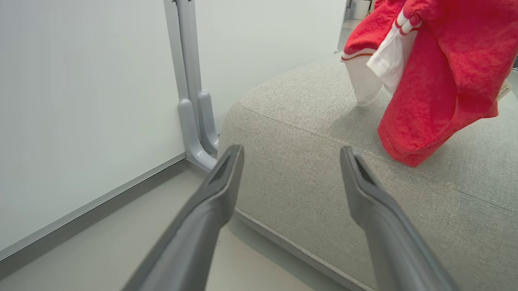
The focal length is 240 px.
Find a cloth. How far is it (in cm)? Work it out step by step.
Position in the image: (435, 43)
Endpoints: (357, 26), (505, 77)
Size in pixels = sqrt((505 - 357)^2 + (77 - 26)^2) = 157 px
True size ≈ 15.0 cm
Distance = focal length * true size / size in pixels = 240 * 15.0 / 157 = 22.9 cm
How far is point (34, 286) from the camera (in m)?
0.424
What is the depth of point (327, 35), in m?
1.231
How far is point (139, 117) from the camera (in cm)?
54.9
